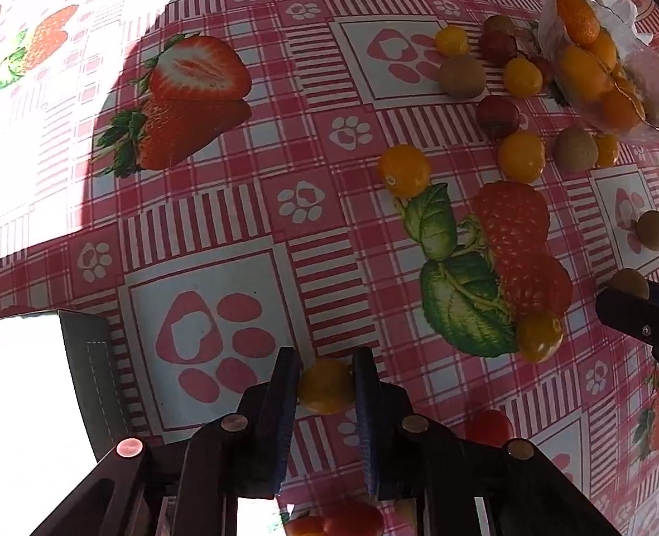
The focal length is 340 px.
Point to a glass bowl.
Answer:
[652, 84]

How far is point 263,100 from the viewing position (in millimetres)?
146

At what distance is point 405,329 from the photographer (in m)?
0.134

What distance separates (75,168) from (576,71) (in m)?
0.282

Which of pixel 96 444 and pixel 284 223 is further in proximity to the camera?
pixel 284 223

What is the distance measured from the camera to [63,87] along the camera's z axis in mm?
140

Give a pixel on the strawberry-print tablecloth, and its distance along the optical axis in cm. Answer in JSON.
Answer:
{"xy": [222, 234], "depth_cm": 13.4}

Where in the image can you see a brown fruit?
[630, 282]

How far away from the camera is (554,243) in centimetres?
14.7

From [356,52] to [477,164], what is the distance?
8.6 cm

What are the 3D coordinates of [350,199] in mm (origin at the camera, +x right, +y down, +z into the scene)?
(9, -28, 141)

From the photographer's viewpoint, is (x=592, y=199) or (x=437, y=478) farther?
(x=592, y=199)

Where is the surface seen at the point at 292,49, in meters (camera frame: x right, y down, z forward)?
(-0.019, -0.113, 0.153)

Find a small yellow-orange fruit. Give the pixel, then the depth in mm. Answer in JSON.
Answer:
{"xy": [326, 386], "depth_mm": 114}

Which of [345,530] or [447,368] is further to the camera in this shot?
[447,368]

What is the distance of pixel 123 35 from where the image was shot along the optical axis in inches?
5.88

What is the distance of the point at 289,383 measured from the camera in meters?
0.099

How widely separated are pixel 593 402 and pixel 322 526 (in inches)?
5.90

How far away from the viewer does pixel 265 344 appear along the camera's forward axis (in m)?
0.128

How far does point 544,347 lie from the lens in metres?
0.121
